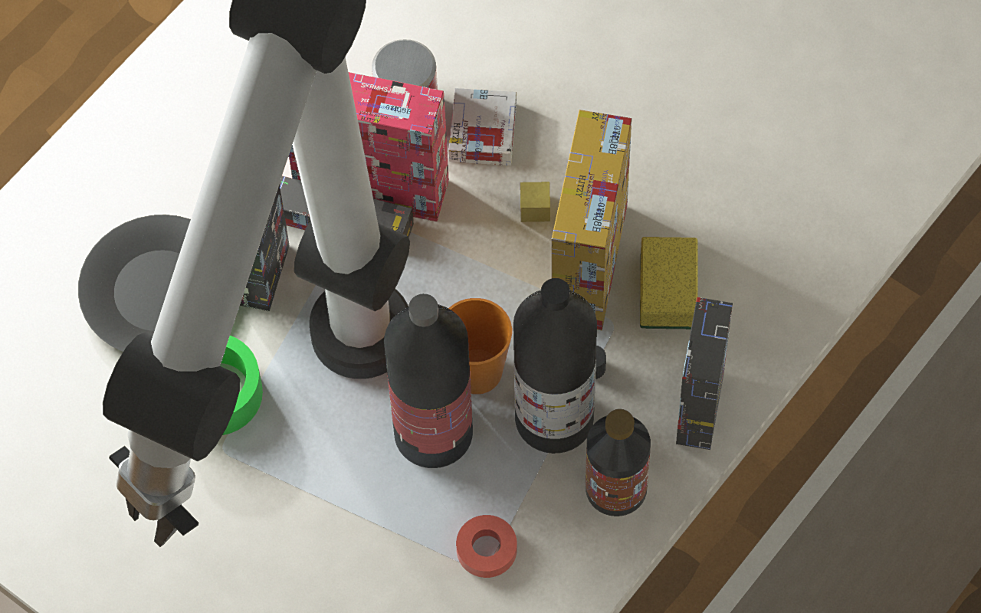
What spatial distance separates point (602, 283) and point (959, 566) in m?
0.936

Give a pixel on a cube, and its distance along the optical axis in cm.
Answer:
[535, 201], 341.8 cm

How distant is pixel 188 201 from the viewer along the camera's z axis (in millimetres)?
3464

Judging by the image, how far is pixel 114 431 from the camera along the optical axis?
3334mm

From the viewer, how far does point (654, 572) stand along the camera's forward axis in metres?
4.180

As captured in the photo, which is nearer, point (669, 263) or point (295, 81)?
point (295, 81)

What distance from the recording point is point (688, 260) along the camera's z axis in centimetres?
337.4

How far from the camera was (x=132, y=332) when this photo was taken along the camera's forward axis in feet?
11.089

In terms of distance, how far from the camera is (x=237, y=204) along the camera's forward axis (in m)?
2.690

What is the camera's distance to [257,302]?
3382 mm

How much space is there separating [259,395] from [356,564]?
0.736 feet

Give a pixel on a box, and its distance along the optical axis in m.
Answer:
(592, 208), 3.221 m

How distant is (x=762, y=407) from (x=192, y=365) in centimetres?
85.3

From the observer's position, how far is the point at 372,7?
11.743 ft

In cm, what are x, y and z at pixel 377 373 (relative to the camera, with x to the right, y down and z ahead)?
(-12.7, 7.5, 334.8)

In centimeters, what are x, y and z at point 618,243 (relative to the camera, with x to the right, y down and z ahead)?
(14.5, -7.2, 339.8)

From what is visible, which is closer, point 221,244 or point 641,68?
point 221,244

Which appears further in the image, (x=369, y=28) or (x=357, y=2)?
(x=369, y=28)

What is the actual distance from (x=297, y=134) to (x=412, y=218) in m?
0.557
